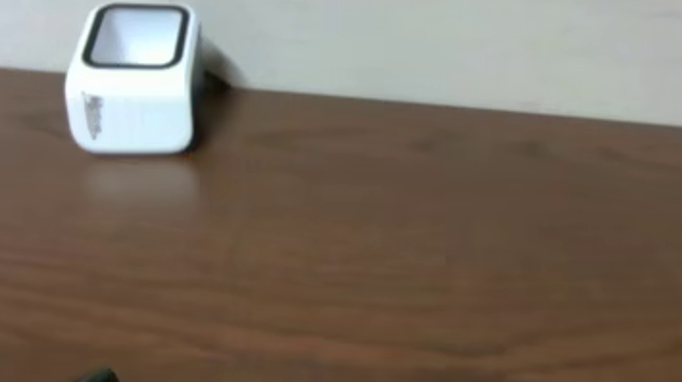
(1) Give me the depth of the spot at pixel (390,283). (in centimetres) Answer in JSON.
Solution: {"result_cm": 37.3}
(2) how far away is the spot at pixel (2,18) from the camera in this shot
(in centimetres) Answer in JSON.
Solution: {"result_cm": 63.7}
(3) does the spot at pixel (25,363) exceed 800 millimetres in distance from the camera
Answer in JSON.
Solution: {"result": false}
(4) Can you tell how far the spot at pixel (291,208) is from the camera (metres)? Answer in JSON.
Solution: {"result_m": 0.447}
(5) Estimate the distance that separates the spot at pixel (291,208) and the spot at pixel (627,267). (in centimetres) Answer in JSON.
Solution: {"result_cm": 23.1}
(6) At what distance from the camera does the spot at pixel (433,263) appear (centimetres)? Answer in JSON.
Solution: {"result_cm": 38.9}
